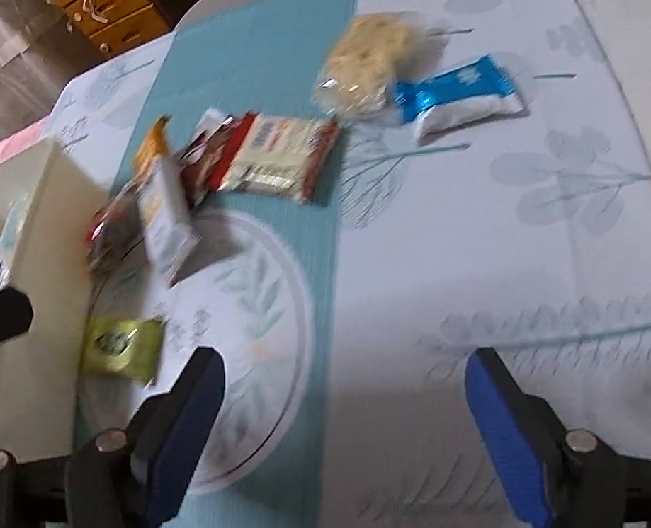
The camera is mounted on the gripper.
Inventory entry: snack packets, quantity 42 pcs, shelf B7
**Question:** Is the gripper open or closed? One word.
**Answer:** Open

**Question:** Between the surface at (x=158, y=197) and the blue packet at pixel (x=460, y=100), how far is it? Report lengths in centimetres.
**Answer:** Approx. 22.0 centimeters.

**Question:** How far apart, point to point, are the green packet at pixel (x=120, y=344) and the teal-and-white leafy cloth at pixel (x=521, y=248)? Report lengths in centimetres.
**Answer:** Approx. 26.6 centimeters.

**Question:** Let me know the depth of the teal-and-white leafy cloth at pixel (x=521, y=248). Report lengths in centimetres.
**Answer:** Approx. 22.7 centimeters.

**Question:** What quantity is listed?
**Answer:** 42 pcs

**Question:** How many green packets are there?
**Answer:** There is one green packet.

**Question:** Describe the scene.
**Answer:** Several small wrapped snack packets lie on a table covered with a teal and white leaf-patterned cloth. A pale container stands at the left edge, and two dark gripper jaws reach in from the bottom. Part of a wooden unit with drawers shows at the top left.

